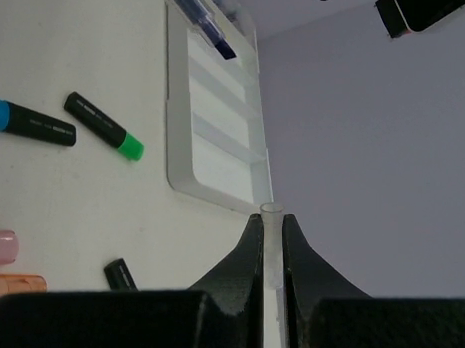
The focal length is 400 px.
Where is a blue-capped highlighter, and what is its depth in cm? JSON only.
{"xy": [0, 115], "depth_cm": 32.1}
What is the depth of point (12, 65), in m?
0.36
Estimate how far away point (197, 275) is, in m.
0.55
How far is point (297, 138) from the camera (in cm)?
90.3
